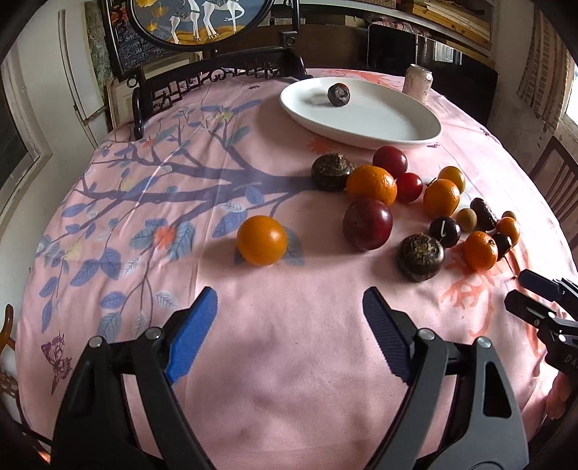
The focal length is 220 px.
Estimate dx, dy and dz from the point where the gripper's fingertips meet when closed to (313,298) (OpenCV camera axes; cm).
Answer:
(1.7, 1.4, 2.0)

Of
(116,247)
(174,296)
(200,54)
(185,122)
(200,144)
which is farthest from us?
(200,54)

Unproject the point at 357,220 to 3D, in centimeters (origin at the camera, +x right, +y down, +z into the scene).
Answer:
(4.9, -0.7, 15.6)

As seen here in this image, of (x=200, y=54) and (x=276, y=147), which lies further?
(x=200, y=54)

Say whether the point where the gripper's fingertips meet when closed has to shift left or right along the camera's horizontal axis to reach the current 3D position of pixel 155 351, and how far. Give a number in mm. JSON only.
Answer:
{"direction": "left", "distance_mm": 47}

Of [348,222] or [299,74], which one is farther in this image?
[299,74]

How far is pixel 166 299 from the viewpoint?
147mm

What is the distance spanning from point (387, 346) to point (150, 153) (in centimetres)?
36.6

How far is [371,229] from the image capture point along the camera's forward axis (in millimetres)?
152

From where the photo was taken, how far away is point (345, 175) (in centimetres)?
19.9

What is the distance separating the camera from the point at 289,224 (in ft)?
0.62

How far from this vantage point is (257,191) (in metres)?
0.21

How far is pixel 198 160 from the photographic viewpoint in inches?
9.94

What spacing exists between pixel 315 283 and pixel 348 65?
1.20 m

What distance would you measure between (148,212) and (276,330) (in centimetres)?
18.0

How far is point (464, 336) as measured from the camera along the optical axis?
119 mm

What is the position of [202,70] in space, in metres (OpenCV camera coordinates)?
(-0.180, -0.328, 0.347)

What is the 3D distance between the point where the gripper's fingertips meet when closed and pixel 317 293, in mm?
32

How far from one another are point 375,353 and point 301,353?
49 mm

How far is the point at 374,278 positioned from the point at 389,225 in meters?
0.04

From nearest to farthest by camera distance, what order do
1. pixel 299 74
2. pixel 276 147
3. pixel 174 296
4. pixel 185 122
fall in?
1. pixel 174 296
2. pixel 276 147
3. pixel 185 122
4. pixel 299 74

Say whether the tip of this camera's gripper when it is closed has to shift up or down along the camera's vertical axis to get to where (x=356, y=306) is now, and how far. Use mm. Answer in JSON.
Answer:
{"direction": "down", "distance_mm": 19}

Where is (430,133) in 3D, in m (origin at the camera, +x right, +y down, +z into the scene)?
(0.206, -0.140, 0.255)

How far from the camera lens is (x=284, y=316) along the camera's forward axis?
143 mm

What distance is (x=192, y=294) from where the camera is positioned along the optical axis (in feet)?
0.49

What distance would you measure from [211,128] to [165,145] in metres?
0.08

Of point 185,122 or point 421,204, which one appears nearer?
point 421,204
